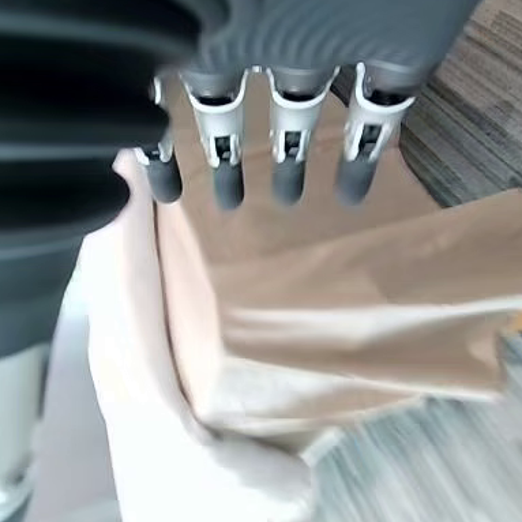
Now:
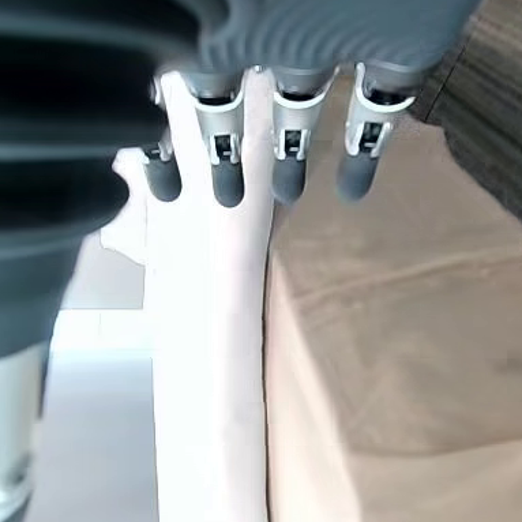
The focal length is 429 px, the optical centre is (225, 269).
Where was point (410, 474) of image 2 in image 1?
[246, 272]
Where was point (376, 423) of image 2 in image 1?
[226, 247]
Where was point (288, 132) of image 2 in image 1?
on the gripper
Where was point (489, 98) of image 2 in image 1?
hidden
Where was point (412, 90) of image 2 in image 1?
on the gripper
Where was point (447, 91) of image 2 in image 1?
hidden
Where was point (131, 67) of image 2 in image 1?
on the gripper
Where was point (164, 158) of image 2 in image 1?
on the gripper
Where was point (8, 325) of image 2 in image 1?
on the gripper
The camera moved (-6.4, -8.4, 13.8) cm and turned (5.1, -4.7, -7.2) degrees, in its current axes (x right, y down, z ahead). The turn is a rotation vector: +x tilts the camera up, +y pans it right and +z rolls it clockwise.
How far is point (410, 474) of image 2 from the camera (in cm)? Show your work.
Match in image 1: (246, 272)
Lens distortion: small
With the camera's turn undone = (246, 272) rotated by (-5.1, 4.7, 7.2) degrees = (279, 315)
Disparity in y = 315 - 474 = -159 px
Pixels from centre = 315 - 269 = 46 px
Depth = (focal length · move down - pixels from centre · move ahead) / disparity = (429 · (-8.4) - 46 · 13.8) / (-159) = (-3603.6 - 634.8) / (-159) = -4238.4 / (-159) = 26.7 cm
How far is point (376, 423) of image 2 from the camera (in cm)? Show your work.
Match in image 1: (226, 247)
Lens distortion: small
With the camera's turn undone = (226, 247) rotated by (-5.1, 4.7, 7.2) degrees = (262, 288)
Disparity in y = 288 - 423 = -135 px
Pixels from centre = 288 - 269 = 19 px
Depth = (focal length · move down - pixels from centre · move ahead) / disparity = (429 · (-8.4) - 19 · 13.8) / (-135) = (-3603.6 - 262.2) / (-135) = -3865.8 / (-135) = 28.6 cm
